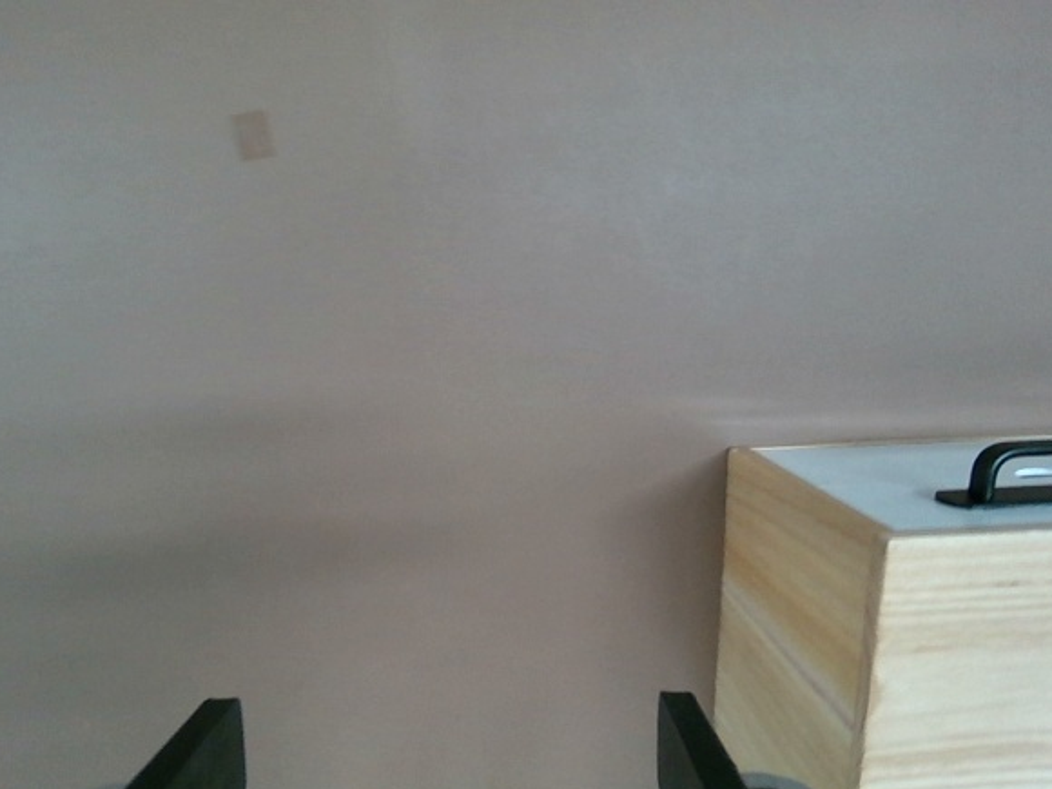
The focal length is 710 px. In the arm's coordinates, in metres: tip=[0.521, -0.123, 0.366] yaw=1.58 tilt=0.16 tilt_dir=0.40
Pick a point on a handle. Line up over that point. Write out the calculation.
Handle: at (985, 472)
Where the gripper would land: (453, 410)
Offset right in the image ≈ 0.298 m
Offset up in the image ≈ -0.016 m
Image right, in the arm's axes = (cos(yaw), sin(yaw)) = (cos(1.58), sin(1.58)) = (-0.009, 1.000)
Image up, in the arm's axes = (-sin(yaw), cos(yaw)) = (-1.000, -0.009)
Move = offset right × image right + offset up × image up = 0.298 × (-0.009, 1.000) + (-0.016) × (-1.000, -0.009) = (0.013, 0.298) m
Target = tip + move = (0.521, -0.123) + (0.013, 0.298) = (0.534, 0.175) m
Distance to move = √(0.013² + 0.298²) = 0.298 m
Already lined up (within 0.02 m)? 0.298 ≥ 0.02, so no
